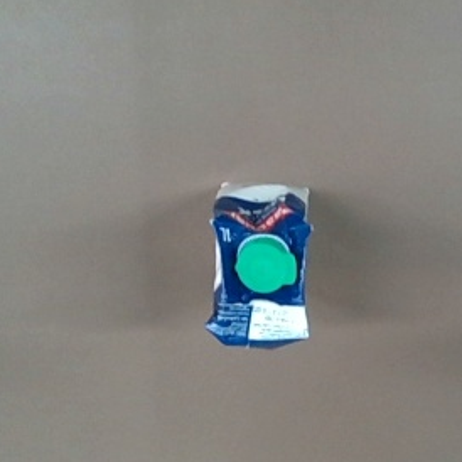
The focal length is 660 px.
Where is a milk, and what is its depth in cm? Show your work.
Pixel: (260, 267)
Opposite edges: (216, 264), (304, 266)
Apparent size = sqrt((304 - 216)**2 + (266 - 264)**2) = 88 px
True size ~ 5.1 cm
Depth = focal length * true size / apparent size = 660 * 5.1 / 88 = 38.2 cm
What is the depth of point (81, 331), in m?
0.591
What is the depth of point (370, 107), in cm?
54.5
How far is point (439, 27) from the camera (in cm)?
53.1
